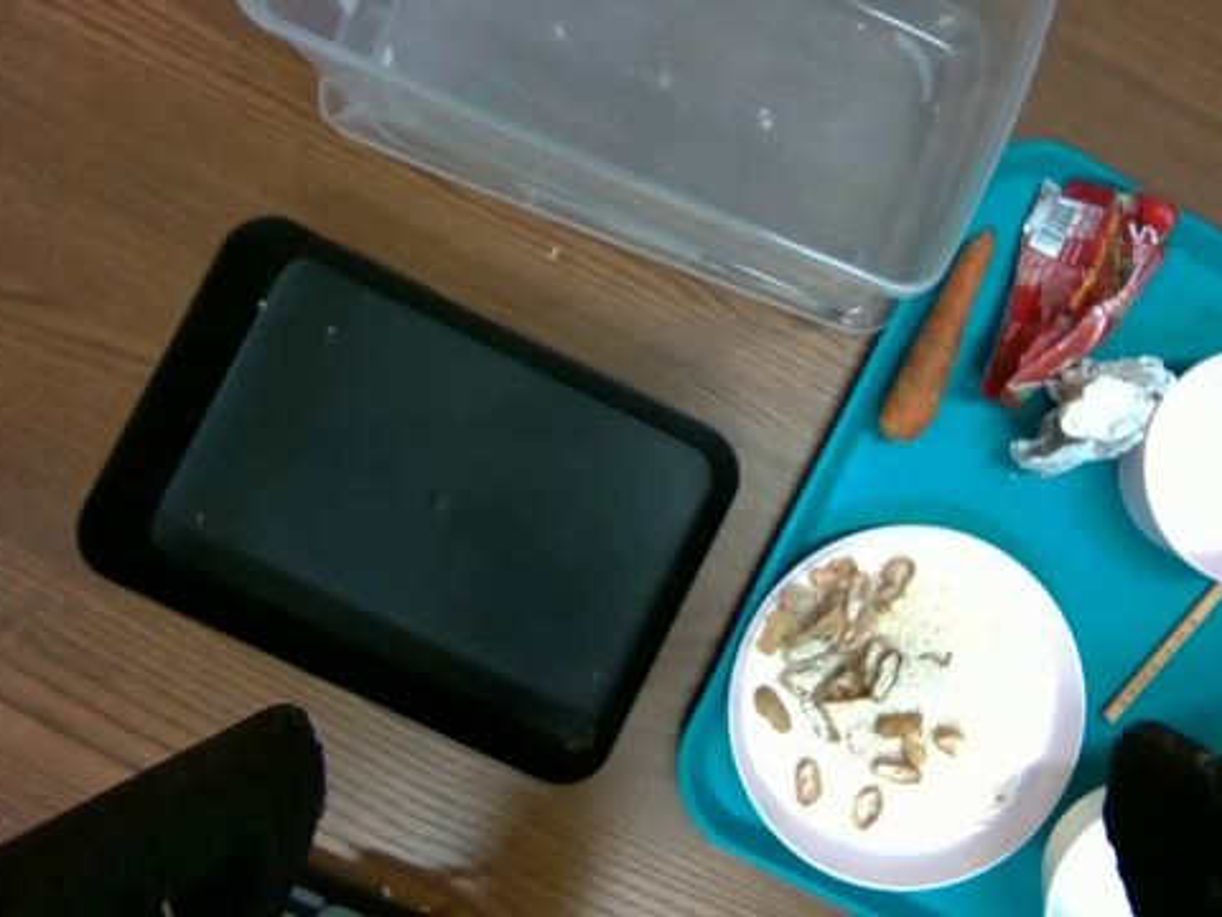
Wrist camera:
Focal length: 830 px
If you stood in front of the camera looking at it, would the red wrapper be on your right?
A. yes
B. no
B
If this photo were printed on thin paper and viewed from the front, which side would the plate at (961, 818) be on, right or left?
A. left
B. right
B
